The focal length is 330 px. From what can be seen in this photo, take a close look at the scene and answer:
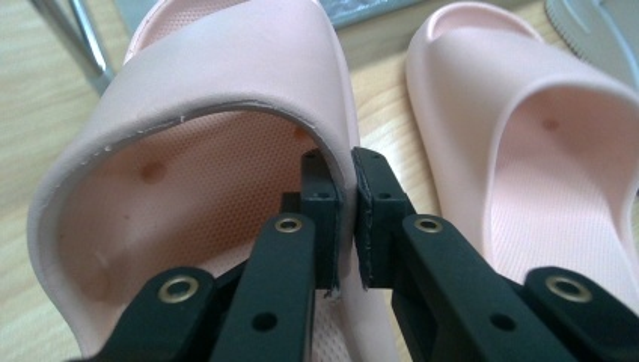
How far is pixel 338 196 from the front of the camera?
88mm

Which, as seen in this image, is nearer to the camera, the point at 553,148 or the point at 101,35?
the point at 553,148

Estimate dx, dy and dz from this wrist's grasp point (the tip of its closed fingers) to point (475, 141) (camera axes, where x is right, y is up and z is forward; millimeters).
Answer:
(75, 16, 58)

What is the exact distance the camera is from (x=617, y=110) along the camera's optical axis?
15.6 centimetres

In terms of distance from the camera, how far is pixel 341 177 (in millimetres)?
90

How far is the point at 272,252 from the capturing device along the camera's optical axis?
0.216 ft

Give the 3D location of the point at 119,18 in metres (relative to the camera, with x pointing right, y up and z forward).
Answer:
(-0.150, 0.122, 0.244)

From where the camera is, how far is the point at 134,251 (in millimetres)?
119

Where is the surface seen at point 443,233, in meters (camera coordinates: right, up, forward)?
(0.027, -0.011, 0.071)

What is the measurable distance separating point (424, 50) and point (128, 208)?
0.194m

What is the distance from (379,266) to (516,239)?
118mm

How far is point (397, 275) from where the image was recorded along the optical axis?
79mm

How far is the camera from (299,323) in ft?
0.165

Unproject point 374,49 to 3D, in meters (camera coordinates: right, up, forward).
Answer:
(0.043, 0.104, 0.257)

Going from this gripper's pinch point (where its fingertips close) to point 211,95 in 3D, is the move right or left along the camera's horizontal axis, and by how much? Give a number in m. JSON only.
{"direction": "left", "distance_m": 0.031}

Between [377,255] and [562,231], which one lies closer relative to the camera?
[377,255]

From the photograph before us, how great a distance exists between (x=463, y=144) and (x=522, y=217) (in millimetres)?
49

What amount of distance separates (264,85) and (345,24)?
0.209 meters

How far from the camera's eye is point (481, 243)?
161 mm

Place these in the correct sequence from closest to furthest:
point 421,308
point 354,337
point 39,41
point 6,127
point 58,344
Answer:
point 421,308 < point 354,337 < point 58,344 < point 6,127 < point 39,41

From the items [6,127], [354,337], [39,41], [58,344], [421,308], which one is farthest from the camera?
[39,41]

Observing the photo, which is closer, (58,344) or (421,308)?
(421,308)

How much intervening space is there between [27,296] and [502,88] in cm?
24.9

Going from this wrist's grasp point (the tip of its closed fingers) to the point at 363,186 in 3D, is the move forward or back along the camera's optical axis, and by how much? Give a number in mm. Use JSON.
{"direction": "back", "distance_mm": 19}

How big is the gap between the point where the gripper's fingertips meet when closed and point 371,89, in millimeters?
148

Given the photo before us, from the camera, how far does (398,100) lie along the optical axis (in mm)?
236
